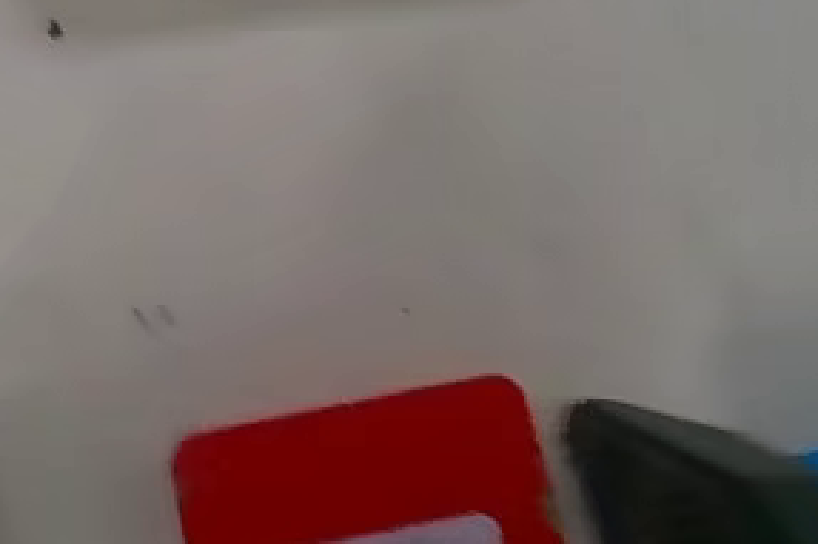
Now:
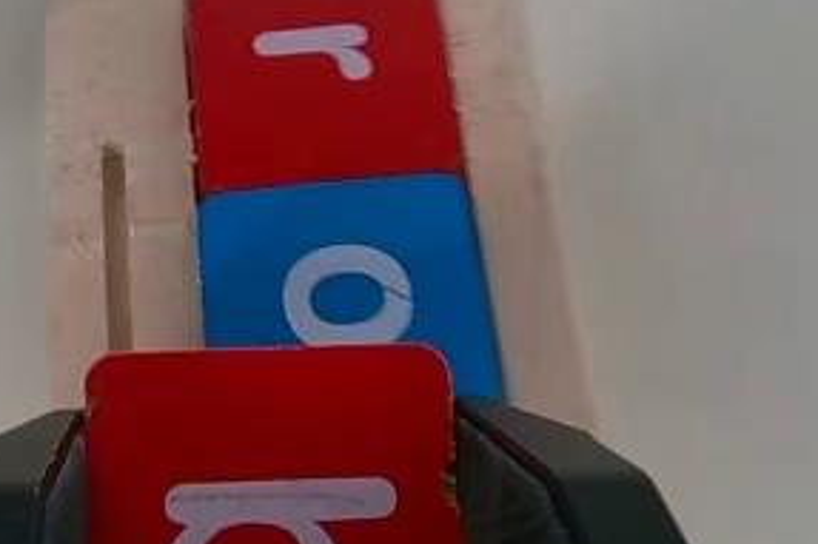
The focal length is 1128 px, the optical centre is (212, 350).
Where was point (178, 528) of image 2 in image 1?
moved
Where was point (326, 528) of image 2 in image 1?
moved
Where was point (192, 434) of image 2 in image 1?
moved
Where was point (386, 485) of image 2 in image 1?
moved
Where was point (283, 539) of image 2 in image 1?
moved
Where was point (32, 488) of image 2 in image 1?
on the gripper
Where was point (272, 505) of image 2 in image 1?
moved
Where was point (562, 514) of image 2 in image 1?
on the gripper
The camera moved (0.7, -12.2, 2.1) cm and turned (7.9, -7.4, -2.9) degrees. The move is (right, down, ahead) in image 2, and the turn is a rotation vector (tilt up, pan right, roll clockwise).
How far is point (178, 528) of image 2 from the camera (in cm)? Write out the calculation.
Match in image 1: it moved, so can't triangulate
Estimated depth ≈ 9.5 cm
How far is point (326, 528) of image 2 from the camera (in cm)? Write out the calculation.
Match in image 1: it moved, so can't triangulate
Estimated depth ≈ 9.4 cm
